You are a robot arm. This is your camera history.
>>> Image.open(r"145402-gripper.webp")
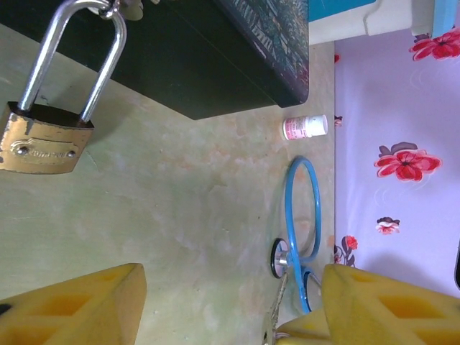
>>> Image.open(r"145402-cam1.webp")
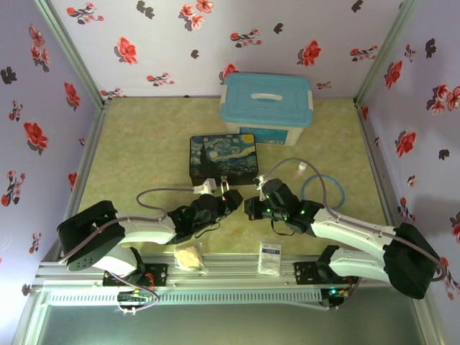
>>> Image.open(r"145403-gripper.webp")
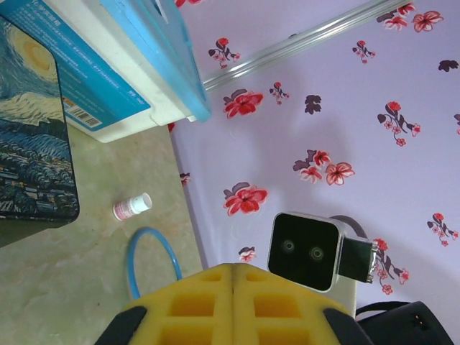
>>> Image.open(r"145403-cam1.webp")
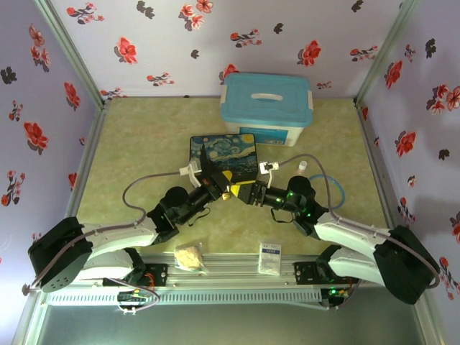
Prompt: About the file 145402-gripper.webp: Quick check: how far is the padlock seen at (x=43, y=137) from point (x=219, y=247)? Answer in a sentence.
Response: In the real scene, the padlock seen at (x=43, y=137) and point (x=219, y=247) are separated by 162 millimeters, point to point.

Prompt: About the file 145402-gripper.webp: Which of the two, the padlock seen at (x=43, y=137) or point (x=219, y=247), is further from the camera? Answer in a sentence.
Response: From the camera's viewpoint, the farther of the padlock seen at (x=43, y=137) and point (x=219, y=247) is point (x=219, y=247).

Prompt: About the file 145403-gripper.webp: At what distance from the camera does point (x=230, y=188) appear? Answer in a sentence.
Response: The distance between the lens and point (x=230, y=188) is 765 millimeters.

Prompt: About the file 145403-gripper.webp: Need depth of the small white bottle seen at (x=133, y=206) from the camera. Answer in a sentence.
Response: The camera is separated from the small white bottle seen at (x=133, y=206) by 414 millimeters.

